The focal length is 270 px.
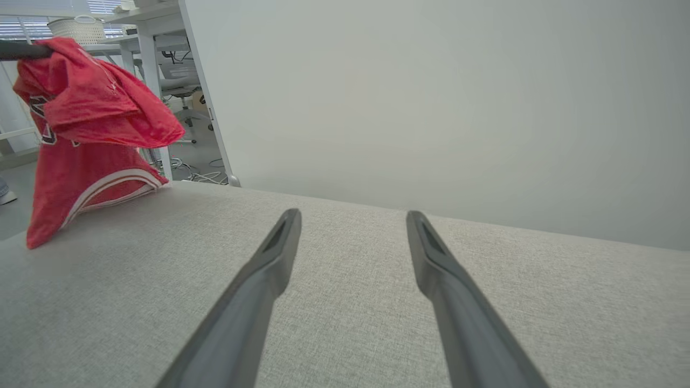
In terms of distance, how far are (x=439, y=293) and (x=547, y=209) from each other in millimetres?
539

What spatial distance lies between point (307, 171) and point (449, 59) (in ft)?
1.377

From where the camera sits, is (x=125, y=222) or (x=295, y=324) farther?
(x=125, y=222)

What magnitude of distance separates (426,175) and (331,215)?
0.274 meters

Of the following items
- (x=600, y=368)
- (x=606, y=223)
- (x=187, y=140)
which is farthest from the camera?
(x=187, y=140)

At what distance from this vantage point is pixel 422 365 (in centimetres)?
18.3

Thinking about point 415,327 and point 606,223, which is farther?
point 606,223

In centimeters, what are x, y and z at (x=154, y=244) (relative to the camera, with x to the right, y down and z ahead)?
(-24.1, 6.5, 33.0)

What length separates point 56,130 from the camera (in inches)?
11.40

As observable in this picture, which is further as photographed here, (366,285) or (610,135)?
(610,135)

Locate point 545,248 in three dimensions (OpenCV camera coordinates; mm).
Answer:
(230, 63, 297)

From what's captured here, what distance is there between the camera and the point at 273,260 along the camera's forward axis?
8.2cm

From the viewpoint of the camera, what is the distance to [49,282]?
0.281 m

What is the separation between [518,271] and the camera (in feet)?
0.856

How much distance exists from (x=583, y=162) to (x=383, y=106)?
36.1cm

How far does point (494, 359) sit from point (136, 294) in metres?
0.319

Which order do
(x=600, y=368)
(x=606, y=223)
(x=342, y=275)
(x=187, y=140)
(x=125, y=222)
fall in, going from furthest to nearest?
(x=187, y=140) → (x=606, y=223) → (x=125, y=222) → (x=342, y=275) → (x=600, y=368)

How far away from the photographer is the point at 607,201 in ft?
1.427

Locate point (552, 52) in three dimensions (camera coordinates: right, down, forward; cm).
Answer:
(31.4, -21.4, 38.7)

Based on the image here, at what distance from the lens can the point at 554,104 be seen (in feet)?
1.358

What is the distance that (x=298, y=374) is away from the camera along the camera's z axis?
18.2cm

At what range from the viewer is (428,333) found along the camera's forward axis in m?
0.204

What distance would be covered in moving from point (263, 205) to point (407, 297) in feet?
0.892
